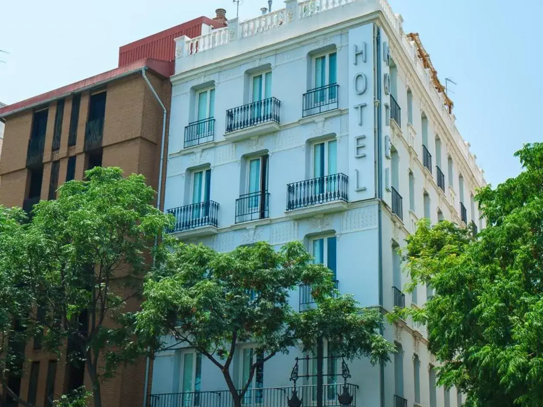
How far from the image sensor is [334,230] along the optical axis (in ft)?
88.7

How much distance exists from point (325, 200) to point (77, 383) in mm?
11582

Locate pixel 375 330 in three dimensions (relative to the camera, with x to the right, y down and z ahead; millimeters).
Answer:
(3105, 3778, 24955)

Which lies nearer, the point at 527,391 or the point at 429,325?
the point at 527,391

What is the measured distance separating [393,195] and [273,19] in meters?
8.37

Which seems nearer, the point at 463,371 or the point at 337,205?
the point at 463,371

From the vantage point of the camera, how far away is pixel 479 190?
75.0 ft

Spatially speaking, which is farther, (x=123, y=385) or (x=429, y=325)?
(x=123, y=385)

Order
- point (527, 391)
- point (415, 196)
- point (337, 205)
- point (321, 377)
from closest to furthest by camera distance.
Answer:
point (527, 391) → point (321, 377) → point (337, 205) → point (415, 196)

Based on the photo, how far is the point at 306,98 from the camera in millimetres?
29279

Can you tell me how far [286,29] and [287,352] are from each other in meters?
12.6

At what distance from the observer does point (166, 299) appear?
22.4 metres

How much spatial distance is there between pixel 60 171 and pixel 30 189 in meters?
2.19

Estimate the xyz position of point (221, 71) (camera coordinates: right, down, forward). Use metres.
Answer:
(-1.89, -5.05, 31.91)

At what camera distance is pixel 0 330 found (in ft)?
81.1

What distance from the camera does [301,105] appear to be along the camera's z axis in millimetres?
29436

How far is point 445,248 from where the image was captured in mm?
24340

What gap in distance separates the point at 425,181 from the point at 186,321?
46.0 ft

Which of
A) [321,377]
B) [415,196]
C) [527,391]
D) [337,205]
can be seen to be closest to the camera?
[527,391]

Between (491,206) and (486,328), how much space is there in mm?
4023

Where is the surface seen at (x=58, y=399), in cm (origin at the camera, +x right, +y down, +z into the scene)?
(-729, 672, 2866)

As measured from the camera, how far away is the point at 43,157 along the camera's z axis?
34926mm

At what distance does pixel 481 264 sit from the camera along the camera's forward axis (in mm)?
20529
